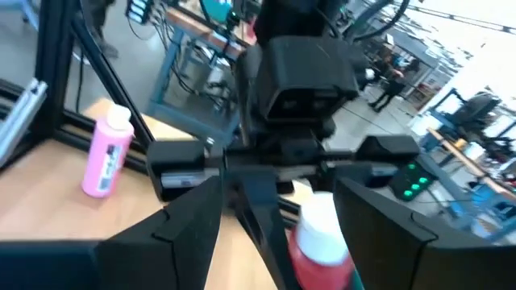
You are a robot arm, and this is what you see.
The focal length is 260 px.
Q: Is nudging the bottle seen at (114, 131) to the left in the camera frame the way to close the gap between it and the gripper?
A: no
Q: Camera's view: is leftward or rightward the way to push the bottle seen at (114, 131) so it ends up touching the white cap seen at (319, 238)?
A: rightward
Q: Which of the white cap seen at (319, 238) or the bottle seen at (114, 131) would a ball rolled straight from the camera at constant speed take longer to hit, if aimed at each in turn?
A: the bottle
